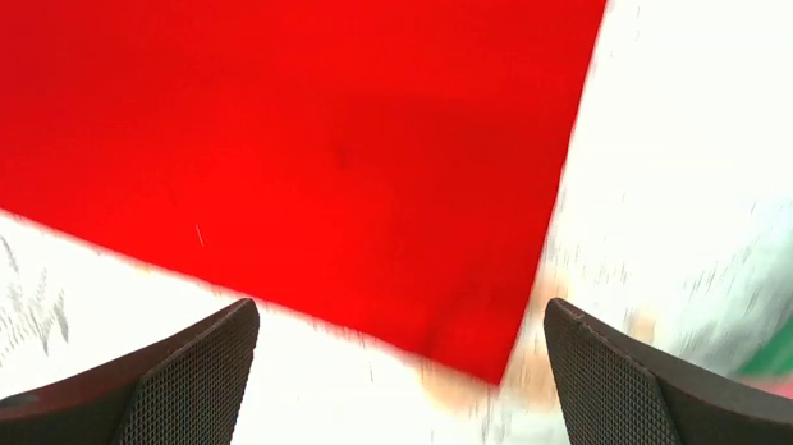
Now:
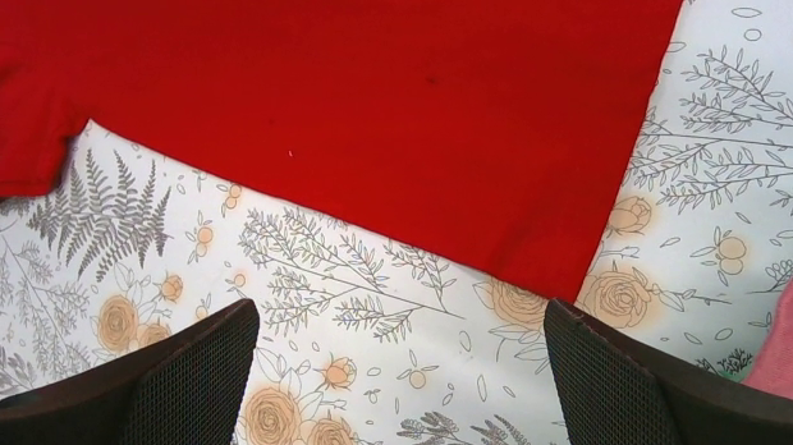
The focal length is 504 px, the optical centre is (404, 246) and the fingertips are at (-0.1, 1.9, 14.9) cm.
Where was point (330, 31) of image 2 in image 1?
[226, 98]
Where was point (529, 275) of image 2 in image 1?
[456, 358]
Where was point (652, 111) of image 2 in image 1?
[563, 189]
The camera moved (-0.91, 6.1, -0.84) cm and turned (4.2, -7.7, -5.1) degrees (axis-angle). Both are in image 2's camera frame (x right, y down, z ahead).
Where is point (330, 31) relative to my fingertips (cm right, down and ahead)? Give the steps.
Match in image 1: (226, 98)
Lens distortion: small
Without the rotation = (226, 98) rotated by (-4.2, 7.7, 5.1) degrees = (313, 130)
Shift in y = 130 - 31 = 99 px
Pixels from centre = 130 - 246 = -116 px
Depth = (focal length · move down - pixels from centre · move ahead) / shift = (504 · 6.1 - (-116) · (-0.84)) / 99 = (3074.4 - 97.44) / 99 = 2976.96 / 99 = 30.1 cm
Right of the camera = (x - centre x) · depth / focal length = (330 - 404) · 30.1 / 504 = -4.4 cm
Down from the camera = (y - centre y) · depth / focal length = (31 - 246) · 30.1 / 504 = -12.8 cm
Offset = (right, down, depth) - fingertips = (-4.4, -12.8, 30.1) - (-0.1, 1.9, 14.9) = (-4.3, -14.7, 15.2) cm
Between the fingers? no
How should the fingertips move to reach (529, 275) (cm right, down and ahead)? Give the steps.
Match in image 1: (456, 358)
Lens distortion: small
Without the rotation = (456, 358) rotated by (-4.2, 7.7, 5.1) degrees = (515, 408)
Shift in y = 408 - 275 = 133 px
Pixels from centre = 408 - 246 = 162 px
Depth = (focal length · move down - pixels from centre · move ahead) / shift = (504 · 6.1 - 162 · (-0.84)) / 133 = (3074.4 - (-136.08)) / 133 = 3210.48 / 133 = 24.1 cm
Right of the camera = (x - centre x) · depth / focal length = (529 - 404) · 24.1 / 504 = 6.0 cm
Down from the camera = (y - centre y) · depth / focal length = (275 - 246) · 24.1 / 504 = 1.4 cm
Offset = (right, down, depth) - fingertips = (6.0, 1.4, 24.1) - (-0.1, 1.9, 14.9) = (6.1, -0.5, 9.2) cm
Between the fingers? no
